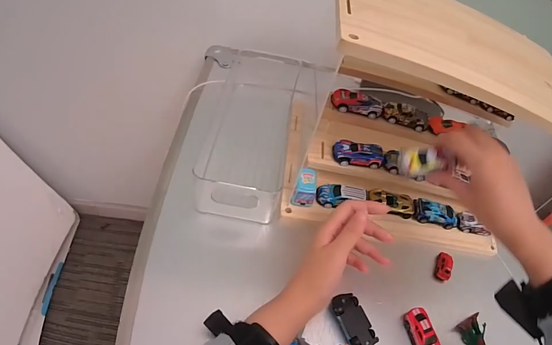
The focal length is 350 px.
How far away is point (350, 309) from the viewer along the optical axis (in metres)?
0.351

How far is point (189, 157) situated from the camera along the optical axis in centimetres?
46.2

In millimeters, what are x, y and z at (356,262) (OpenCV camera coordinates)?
(86, 95, 361)

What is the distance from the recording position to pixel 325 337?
1.118ft

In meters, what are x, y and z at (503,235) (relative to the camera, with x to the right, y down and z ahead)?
(0.201, 0.050, 0.263)

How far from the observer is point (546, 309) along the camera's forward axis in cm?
24.3

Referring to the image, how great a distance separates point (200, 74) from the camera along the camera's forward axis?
0.589 m

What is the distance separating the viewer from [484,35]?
0.324m

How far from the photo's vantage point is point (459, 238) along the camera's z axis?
0.444 m

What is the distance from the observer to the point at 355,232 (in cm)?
32.9

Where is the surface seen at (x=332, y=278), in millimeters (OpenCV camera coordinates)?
(53, 98, 316)

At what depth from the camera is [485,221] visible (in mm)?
275
